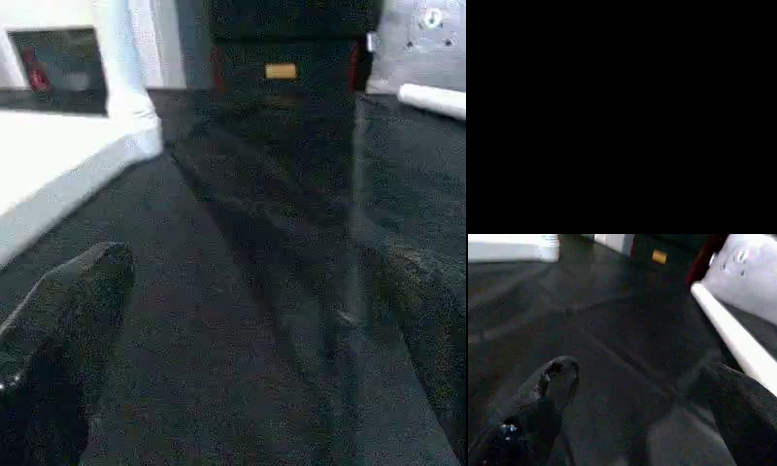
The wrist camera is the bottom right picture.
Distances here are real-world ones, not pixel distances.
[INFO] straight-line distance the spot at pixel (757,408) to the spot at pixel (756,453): 15 millimetres
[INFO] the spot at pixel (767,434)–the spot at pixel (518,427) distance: 77 millimetres
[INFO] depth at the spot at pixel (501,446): 52 millimetres
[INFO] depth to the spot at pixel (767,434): 60 millimetres
